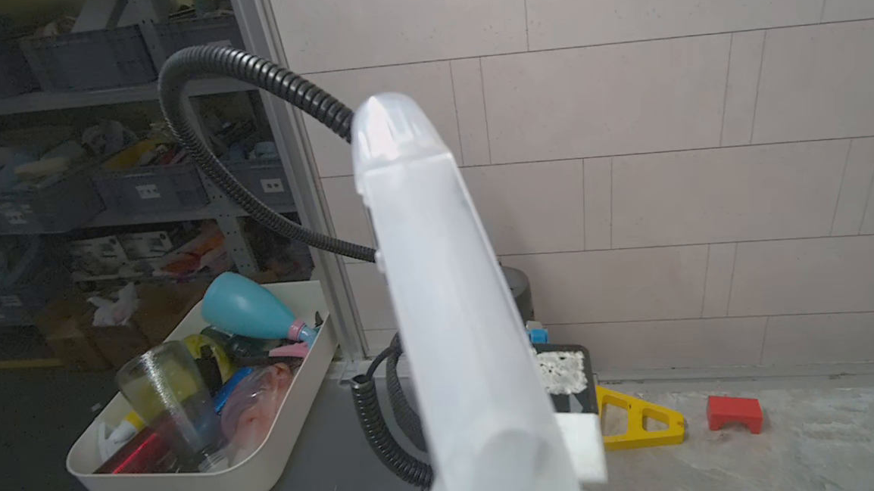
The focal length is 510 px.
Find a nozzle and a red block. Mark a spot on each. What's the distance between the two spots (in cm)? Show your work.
Nozzle: at (306, 333), depth ≈ 80.6 cm
Red block: at (736, 413), depth ≈ 64.7 cm
Gap in the image plane ≈ 61.3 cm
Depth gap = 80.6 - 64.7 = 15.9 cm
Distance = √(gap in the image plane² + depth gap²) = √(61.3² + 15.9²) = 63.3 cm
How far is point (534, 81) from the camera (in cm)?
62.8
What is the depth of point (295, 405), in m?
0.692
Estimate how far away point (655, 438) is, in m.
0.644
